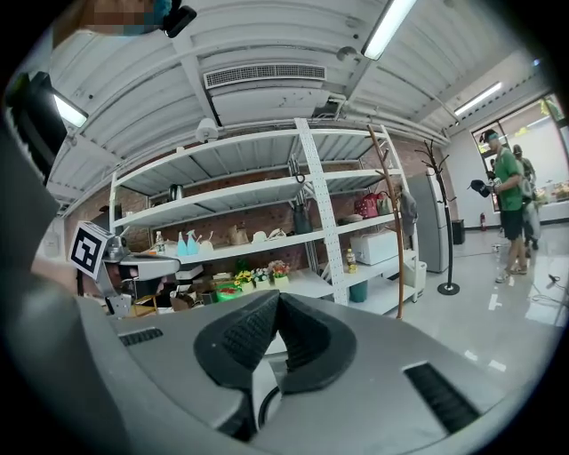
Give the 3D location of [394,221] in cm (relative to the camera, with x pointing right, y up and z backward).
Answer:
(167.4, 8.6, -167.8)

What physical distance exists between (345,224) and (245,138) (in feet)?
3.370

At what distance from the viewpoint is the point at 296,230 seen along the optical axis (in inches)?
38.95

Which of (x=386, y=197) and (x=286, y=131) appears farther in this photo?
(x=386, y=197)

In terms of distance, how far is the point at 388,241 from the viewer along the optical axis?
1.067 meters

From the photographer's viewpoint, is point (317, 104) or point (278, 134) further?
point (317, 104)

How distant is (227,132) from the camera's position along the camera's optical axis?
147.6cm

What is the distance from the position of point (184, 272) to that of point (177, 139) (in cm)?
169.5

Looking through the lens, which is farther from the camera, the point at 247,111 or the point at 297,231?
the point at 247,111

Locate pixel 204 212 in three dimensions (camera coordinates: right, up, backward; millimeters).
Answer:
(-836, 157, -1321)

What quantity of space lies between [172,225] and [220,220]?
678 millimetres

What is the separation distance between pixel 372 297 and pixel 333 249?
2.949ft

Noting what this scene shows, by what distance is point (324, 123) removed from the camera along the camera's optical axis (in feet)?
5.259

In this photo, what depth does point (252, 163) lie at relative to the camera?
1.373 meters

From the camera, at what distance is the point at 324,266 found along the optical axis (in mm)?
1444

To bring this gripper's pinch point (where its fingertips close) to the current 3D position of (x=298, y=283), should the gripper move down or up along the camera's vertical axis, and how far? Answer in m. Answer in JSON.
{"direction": "down", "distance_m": 0.438}

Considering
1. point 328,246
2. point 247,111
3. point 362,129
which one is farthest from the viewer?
point 362,129

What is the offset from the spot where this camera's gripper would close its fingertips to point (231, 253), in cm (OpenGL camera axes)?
(-33.6, -12.3, -75.1)

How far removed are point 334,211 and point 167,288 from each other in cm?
222.1

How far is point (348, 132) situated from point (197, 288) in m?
1.997

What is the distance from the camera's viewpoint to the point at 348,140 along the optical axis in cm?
116.4

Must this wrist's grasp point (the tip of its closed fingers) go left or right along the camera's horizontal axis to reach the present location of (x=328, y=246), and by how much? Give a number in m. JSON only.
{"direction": "right", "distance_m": 0.333}

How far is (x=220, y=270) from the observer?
147.5 centimetres

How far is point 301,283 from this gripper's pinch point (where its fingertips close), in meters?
1.094

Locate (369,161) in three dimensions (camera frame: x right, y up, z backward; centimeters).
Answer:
(132.9, 101.8, -173.3)

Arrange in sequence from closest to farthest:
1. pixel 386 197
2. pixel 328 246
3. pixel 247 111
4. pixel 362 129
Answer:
1. pixel 328 246
2. pixel 386 197
3. pixel 247 111
4. pixel 362 129

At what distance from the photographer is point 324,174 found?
3.132 feet
